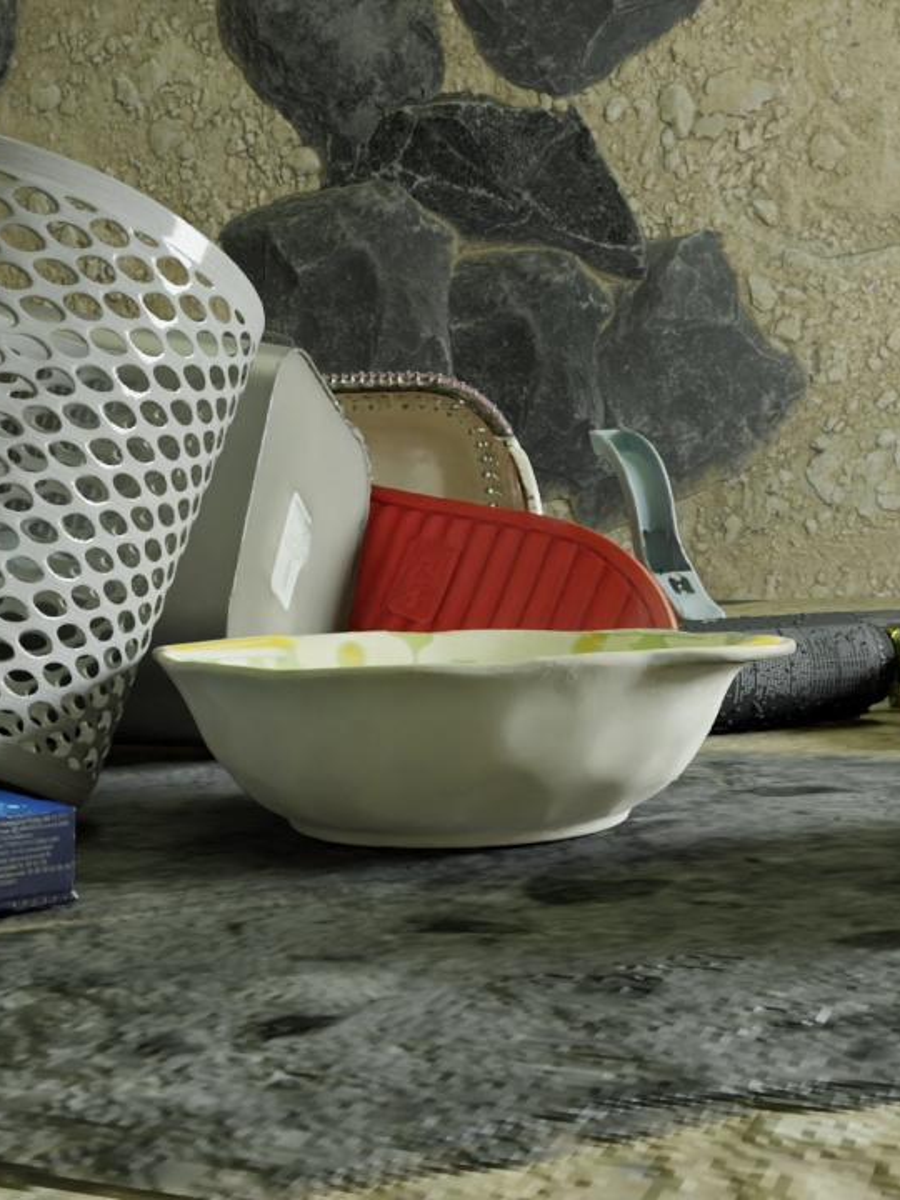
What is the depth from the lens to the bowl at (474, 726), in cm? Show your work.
Edges: (154, 657), (794, 649)
True size across the view ~ 20.7 cm
Apparent size = sqrt((794 - 154)**2 + (657 - 649)**2) = 640 px
Focal length ~ 1530 px
Distance = focal length * true size / apparent size = 1530 * 20.7 / 640 = 49.5 cm
